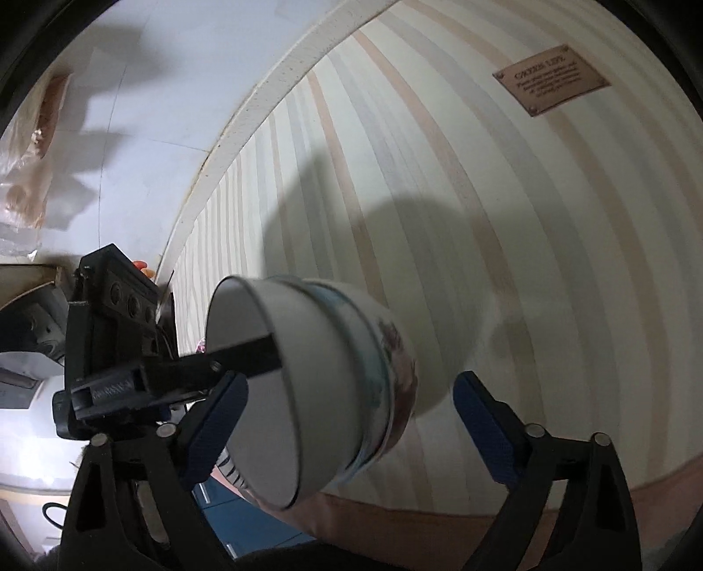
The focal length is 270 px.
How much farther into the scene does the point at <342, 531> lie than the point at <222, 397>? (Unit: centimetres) 11.4
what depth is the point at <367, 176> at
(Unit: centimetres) 19.2
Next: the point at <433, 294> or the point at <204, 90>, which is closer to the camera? point at <433, 294>
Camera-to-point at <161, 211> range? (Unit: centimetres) 43.3
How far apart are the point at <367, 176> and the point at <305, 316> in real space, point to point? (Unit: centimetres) 13.8
